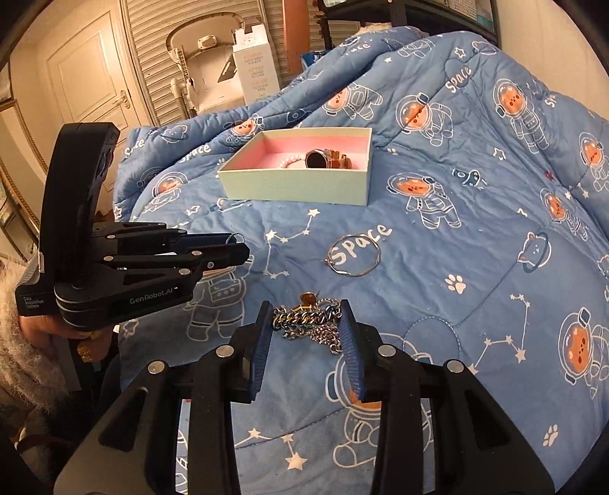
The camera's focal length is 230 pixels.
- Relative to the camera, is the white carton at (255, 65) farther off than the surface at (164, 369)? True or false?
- True
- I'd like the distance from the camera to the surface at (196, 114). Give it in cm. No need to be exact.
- The camera is 108 centimeters from the surface at (196, 114).
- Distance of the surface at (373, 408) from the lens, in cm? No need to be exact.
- Somewhere near 13 centimeters.
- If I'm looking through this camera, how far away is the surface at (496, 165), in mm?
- I'd say 269 millimeters.
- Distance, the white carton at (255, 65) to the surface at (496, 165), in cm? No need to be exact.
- About 67 centimeters.
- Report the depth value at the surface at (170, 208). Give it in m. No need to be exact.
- Maybe 0.33 meters.
